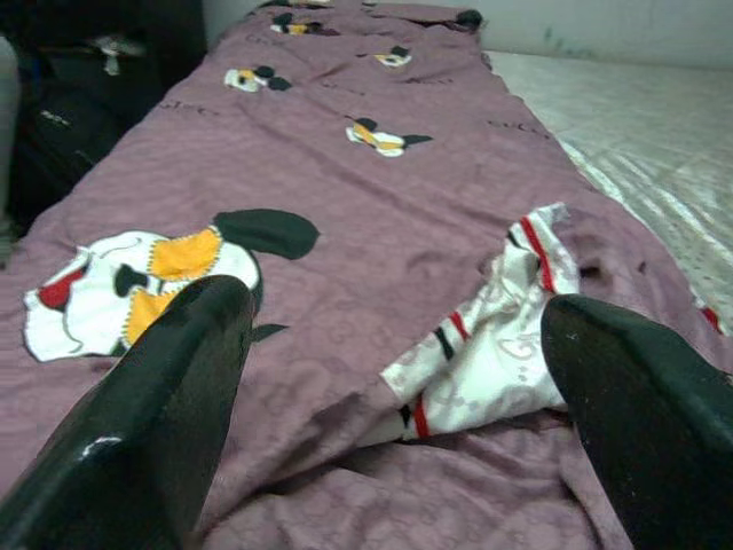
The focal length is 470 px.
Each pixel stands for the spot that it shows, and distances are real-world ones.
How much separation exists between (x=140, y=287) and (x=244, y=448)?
0.214m

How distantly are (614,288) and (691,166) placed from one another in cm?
59.2

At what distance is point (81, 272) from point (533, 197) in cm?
46.2

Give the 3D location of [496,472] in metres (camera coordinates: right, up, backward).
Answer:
(0.070, -0.111, -0.259)

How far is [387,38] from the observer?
1132mm

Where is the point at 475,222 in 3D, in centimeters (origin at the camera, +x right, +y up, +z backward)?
(11.0, 5.3, -48.4)

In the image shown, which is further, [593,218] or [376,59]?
[376,59]

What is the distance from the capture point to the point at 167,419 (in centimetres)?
6.1

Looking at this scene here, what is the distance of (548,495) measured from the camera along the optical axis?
0.242 m

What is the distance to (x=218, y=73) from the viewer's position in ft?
2.823

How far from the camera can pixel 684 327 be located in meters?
0.311

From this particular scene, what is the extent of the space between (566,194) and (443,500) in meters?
0.402

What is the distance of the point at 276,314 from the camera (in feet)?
1.180

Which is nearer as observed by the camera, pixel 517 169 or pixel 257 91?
pixel 517 169

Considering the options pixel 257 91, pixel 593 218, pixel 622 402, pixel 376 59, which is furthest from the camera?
pixel 376 59

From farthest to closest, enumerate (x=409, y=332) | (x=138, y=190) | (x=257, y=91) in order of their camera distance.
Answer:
(x=257, y=91) > (x=138, y=190) > (x=409, y=332)

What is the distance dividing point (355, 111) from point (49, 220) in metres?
0.464

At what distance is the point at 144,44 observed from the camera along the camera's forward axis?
1.003 m

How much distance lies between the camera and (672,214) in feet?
1.982

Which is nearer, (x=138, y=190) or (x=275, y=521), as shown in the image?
(x=275, y=521)

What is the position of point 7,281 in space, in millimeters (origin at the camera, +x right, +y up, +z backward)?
(-300, -6, -381)

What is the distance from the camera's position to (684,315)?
1.043ft

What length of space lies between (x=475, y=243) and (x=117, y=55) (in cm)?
97.0
